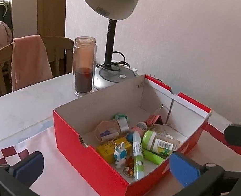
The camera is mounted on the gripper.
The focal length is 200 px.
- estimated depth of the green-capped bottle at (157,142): 40.3 cm
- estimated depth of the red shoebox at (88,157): 30.3 cm
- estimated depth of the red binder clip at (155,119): 47.6 cm
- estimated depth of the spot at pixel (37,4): 177.3 cm
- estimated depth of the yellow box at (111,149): 38.6 cm
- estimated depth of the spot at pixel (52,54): 99.9 cm
